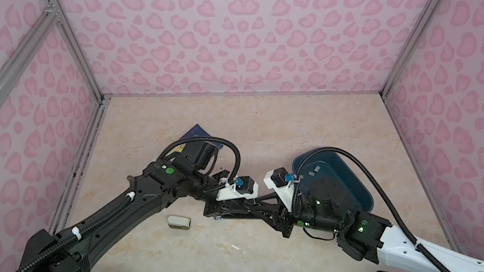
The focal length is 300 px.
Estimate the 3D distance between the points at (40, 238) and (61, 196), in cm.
65.3
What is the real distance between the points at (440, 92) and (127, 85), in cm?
113.4
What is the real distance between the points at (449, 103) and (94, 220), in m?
1.03
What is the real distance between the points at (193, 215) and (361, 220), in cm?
49.5
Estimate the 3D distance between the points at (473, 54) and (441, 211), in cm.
49.1
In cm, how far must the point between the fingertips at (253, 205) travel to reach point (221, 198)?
10.8
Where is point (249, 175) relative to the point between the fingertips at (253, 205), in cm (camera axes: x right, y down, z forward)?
-1.8, -9.2, -10.5
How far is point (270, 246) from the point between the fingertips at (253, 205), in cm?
20.0
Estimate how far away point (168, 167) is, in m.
0.59
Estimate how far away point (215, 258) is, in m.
0.83
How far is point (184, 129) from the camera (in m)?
1.13
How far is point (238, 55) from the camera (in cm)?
112.8
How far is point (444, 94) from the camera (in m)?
0.95
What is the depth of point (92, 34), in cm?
105.6
